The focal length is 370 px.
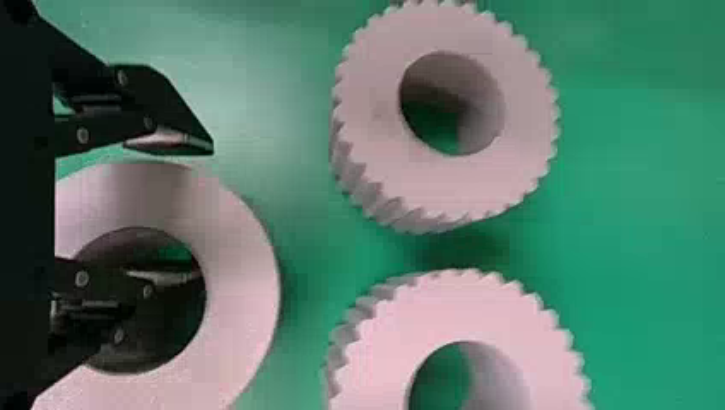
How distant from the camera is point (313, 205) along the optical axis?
0.641 feet

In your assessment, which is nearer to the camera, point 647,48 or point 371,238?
point 371,238

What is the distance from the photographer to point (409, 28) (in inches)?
6.48

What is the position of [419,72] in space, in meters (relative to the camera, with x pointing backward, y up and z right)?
(-0.180, 0.067, 0.027)

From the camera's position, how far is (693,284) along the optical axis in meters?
0.23

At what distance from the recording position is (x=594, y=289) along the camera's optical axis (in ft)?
0.70

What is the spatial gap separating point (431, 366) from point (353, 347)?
0.07 metres

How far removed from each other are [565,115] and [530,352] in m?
0.16

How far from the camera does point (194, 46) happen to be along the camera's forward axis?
0.652 feet

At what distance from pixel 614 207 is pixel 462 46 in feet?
0.48

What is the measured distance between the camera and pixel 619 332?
21.2 cm

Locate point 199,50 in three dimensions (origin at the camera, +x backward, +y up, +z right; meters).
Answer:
(-0.199, 0.086, -0.090)

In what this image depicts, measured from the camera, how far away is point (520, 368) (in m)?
0.14

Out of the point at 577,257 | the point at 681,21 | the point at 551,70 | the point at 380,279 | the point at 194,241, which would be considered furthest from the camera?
the point at 681,21

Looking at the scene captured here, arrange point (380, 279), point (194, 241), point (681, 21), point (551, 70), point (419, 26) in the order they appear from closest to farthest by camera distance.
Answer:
point (194, 241) → point (419, 26) → point (380, 279) → point (551, 70) → point (681, 21)

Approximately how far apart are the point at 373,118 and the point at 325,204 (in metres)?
0.06

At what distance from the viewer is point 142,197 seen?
0.427ft

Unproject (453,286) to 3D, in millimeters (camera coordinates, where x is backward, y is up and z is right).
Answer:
(-147, -31, 36)

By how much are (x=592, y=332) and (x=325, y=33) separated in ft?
0.76

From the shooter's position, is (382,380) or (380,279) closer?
(382,380)

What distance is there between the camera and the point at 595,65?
24.4 cm

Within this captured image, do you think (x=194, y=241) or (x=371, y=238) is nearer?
(x=194, y=241)

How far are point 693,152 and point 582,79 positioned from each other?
9.1cm
